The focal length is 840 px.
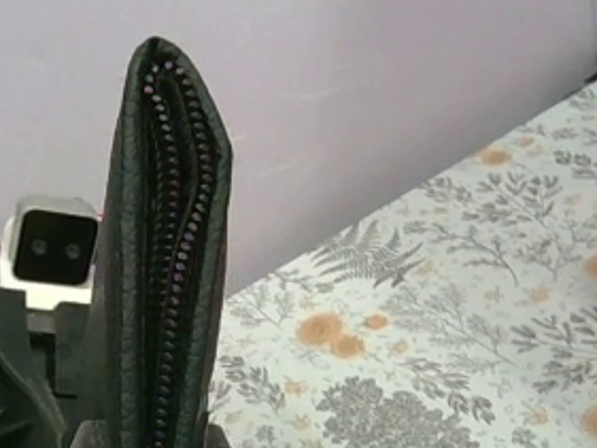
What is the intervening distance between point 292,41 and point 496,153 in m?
0.271

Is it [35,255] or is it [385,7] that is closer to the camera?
[35,255]

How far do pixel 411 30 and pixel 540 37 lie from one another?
186 millimetres

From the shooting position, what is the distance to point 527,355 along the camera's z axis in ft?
2.414

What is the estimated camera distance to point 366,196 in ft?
3.302

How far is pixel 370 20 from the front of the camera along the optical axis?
36.26 inches

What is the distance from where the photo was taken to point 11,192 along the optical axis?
785mm

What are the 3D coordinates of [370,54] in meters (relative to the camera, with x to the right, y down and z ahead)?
(0.072, -0.177, 0.937)

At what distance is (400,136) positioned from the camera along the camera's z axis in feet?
3.280

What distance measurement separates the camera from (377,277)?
87.3 centimetres

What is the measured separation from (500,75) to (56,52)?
20.85 inches

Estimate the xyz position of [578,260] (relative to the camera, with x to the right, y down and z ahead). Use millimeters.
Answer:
(253, 36, 815)

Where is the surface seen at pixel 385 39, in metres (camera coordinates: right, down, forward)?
(0.087, -0.192, 0.940)

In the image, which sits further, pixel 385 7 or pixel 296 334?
pixel 385 7

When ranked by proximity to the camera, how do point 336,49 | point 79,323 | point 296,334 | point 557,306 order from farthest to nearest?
point 336,49 > point 296,334 > point 557,306 > point 79,323

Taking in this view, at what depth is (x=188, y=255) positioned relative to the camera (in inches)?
4.64

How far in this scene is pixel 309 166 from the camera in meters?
0.950

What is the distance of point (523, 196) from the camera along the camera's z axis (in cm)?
91.4

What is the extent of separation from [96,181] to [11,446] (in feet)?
1.665

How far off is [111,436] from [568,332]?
67.7 cm

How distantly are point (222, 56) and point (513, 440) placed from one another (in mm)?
451

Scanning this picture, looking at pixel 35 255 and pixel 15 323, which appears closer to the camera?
pixel 15 323

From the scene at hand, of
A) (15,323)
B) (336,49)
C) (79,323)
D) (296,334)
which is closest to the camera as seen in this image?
(15,323)
